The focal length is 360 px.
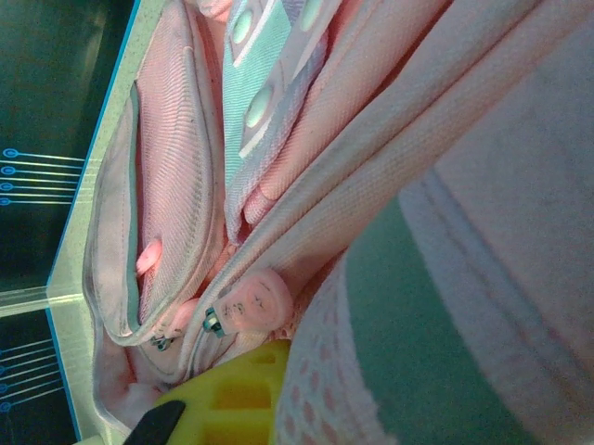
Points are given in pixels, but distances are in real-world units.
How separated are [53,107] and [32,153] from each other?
0.305 feet

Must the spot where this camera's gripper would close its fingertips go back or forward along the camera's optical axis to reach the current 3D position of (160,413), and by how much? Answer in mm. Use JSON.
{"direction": "back", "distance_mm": 34}

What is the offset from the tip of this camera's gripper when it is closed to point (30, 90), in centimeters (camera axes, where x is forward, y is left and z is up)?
(37.4, 35.0, 21.1)

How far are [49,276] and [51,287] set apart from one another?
4.2 centimetres

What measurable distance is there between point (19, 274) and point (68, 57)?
0.531m

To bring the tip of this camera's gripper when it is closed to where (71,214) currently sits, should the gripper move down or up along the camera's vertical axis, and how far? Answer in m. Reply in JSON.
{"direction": "up", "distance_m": 0.055}

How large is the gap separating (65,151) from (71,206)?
0.443 feet

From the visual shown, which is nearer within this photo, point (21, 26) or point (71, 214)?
point (21, 26)

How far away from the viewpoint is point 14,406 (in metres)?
0.689

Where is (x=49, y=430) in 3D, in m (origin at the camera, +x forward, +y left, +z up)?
(0.695, 0.481, -0.396)

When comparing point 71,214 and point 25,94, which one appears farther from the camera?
point 71,214

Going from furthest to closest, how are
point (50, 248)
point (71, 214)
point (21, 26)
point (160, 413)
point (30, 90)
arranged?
point (50, 248) → point (71, 214) → point (30, 90) → point (21, 26) → point (160, 413)

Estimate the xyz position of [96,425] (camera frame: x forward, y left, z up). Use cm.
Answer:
(59.5, 33.4, -33.1)

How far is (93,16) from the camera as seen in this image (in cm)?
43.1

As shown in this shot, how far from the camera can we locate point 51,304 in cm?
75.7

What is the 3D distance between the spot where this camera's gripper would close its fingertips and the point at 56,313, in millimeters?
829

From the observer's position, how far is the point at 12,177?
1.835 feet

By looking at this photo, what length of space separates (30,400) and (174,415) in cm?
87.9

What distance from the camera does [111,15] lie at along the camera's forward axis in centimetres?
43.9

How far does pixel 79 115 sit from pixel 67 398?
22.75 inches

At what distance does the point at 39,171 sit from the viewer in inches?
22.51

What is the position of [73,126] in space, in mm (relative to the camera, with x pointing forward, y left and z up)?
(537, 335, 149)

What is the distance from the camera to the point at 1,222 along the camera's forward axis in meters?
0.621

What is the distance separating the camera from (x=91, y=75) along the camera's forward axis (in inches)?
19.19

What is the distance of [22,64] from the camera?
43.9 cm

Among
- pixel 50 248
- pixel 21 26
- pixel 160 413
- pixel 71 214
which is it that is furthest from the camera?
pixel 50 248
